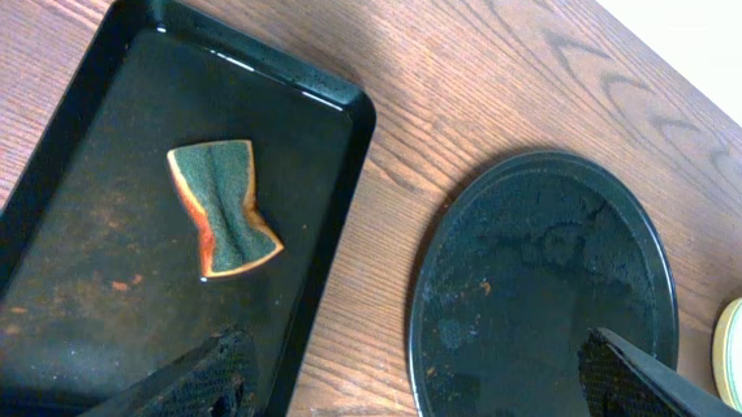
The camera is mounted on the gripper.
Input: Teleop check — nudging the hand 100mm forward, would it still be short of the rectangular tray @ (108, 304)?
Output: yes
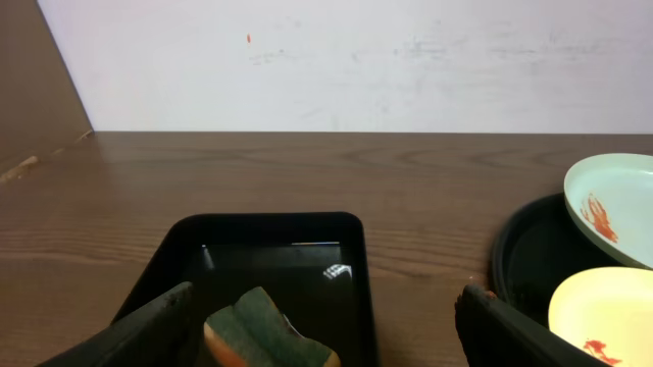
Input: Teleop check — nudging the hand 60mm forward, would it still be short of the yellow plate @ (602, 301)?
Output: yes
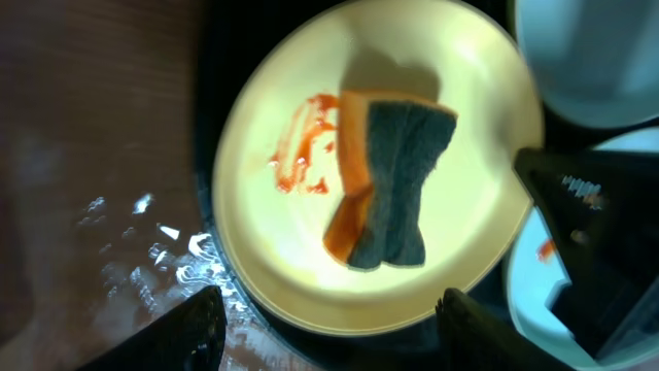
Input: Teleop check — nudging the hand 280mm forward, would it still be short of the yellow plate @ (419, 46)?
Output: no
